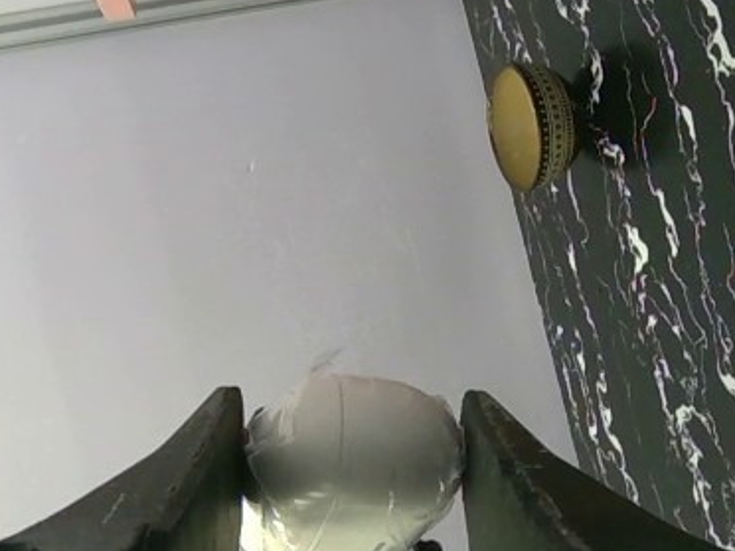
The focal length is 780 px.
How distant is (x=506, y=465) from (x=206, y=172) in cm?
80.7

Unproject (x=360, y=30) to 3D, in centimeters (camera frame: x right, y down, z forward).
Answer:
(-0.8, -28.7, 91.3)

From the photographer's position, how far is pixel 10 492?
2.632 ft

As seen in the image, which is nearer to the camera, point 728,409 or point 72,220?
point 728,409

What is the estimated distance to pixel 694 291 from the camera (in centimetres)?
57.0

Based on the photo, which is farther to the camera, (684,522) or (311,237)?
(311,237)

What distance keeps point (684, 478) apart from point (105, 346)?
1.928 ft

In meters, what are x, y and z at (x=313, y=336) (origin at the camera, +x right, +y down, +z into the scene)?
(-0.061, 0.069, 0.867)

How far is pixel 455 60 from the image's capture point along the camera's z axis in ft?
3.04

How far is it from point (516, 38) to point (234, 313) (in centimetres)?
41.4

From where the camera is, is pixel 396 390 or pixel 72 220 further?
pixel 72 220

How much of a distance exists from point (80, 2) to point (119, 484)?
2.845 ft

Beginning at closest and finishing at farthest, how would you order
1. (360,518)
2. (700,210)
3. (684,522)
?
(360,518)
(700,210)
(684,522)

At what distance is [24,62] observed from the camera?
2.793 ft

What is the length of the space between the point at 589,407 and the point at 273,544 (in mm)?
704

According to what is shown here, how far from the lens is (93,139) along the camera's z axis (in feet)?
2.80

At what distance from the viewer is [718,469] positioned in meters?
0.58

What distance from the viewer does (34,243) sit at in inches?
32.80

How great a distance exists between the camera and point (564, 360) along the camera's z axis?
833 mm

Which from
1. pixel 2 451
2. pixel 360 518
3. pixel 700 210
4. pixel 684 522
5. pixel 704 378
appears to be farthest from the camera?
pixel 2 451

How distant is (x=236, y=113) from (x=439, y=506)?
0.80 metres

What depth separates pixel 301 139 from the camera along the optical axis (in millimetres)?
889

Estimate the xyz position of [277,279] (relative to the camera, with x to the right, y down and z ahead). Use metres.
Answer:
(-0.101, 0.005, 0.868)
